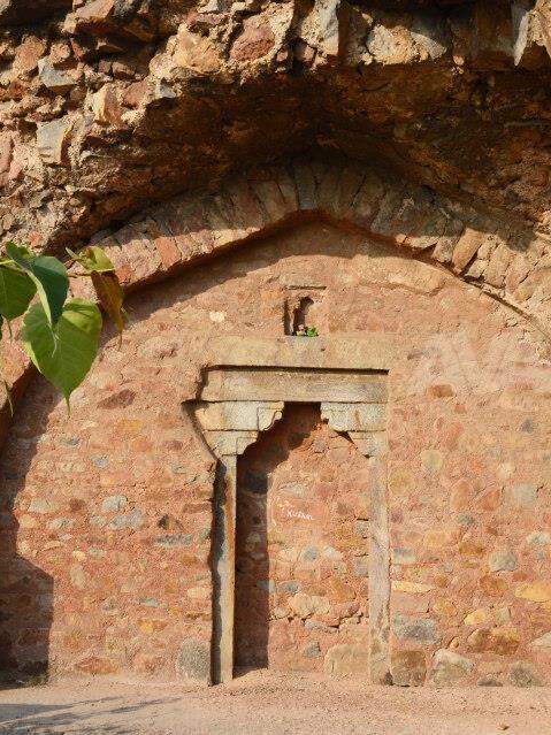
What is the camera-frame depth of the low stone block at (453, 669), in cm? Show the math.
Edges: (430, 667), (473, 667)
Physical size across the view: about 27.8 cm
Apparent size = 473 - 430 = 43 px
Focal length: about 950 px
Depth = focal length * physical size / apparent size = 950 * 27.8 / 43 = 614.2 cm
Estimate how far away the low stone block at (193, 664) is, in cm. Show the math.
Edges: (193, 639), (193, 683)
Physical size across the view: about 29.1 cm
Apparent size = 683 - 639 = 44 px
Depth = focal length * physical size / apparent size = 950 * 29.1 / 44 = 628.3 cm
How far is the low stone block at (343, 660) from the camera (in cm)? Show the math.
Edges: (324, 660), (367, 660)
Physical size across the view: about 28.9 cm
Apparent size = 367 - 324 = 43 px
Depth = focal length * physical size / apparent size = 950 * 28.9 / 43 = 638.5 cm
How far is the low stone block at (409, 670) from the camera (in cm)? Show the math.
Edges: (391, 667), (427, 667)
Physical size across the view: about 23.6 cm
Apparent size = 427 - 391 = 36 px
Depth = focal length * physical size / apparent size = 950 * 23.6 / 36 = 622.8 cm
